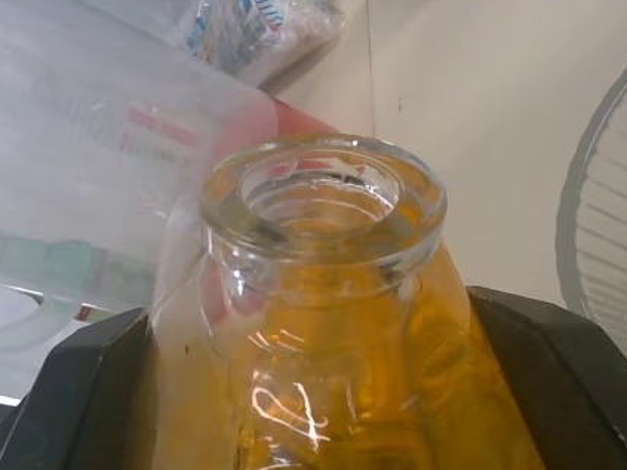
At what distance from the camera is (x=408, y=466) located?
6.9cm

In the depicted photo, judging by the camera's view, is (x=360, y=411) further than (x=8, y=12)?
No

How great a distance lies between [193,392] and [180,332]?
11 millimetres

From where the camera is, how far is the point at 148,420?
74 millimetres

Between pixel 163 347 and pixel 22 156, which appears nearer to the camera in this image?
pixel 163 347

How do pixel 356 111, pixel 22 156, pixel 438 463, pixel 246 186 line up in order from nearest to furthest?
pixel 438 463 → pixel 246 186 → pixel 22 156 → pixel 356 111

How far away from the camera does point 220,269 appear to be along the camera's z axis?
84 millimetres

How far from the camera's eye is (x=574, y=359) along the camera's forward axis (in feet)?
0.24

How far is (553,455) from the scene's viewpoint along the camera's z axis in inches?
2.82

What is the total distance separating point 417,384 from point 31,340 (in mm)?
305

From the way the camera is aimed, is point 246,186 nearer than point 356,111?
Yes

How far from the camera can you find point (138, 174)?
0.29 metres

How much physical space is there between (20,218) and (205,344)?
23.9 cm

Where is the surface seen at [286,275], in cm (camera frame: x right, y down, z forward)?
(-0.4, 0.5, 7.8)

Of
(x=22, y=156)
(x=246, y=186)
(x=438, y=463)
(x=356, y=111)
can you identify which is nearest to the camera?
(x=438, y=463)

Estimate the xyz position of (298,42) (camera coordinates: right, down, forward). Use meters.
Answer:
(-0.012, -0.140, 0.433)

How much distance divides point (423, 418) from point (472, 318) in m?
0.02

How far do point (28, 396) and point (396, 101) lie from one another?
29.7 cm

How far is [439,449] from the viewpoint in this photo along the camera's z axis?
7.1 centimetres

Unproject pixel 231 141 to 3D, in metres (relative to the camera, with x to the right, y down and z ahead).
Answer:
(-0.045, -0.051, 0.320)

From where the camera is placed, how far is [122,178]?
0.953ft

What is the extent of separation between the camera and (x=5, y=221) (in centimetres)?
27.7

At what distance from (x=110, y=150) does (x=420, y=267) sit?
23.7 cm
